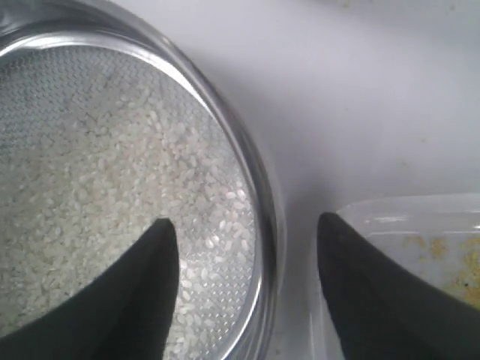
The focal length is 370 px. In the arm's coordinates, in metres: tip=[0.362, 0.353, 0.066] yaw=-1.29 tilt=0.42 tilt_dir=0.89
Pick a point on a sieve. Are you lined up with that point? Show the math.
Sieve: at (118, 139)
Going straight down, the gripper lands at: (262, 243)
Offset right in the image ≈ -0.069 m
Offset up in the image ≈ 0.043 m
Image right, in the arm's axes = (cos(yaw), sin(yaw)) = (cos(-1.29), sin(-1.29)) = (0.277, -0.961)
Image up, in the arm's axes = (-sin(yaw), cos(yaw)) = (0.961, 0.277)
Move = offset right × image right + offset up × image up = -0.069 × (0.277, -0.961) + 0.043 × (0.961, 0.277) = (0.022, 0.078) m
Goal = tip + move = (0.362, 0.353) + (0.022, 0.078) = (0.384, 0.431) m
Length of the move = √(0.022² + 0.078²) = 0.081 m
Lined up (within 0.02 m)? 0.081 ≥ 0.02, so no
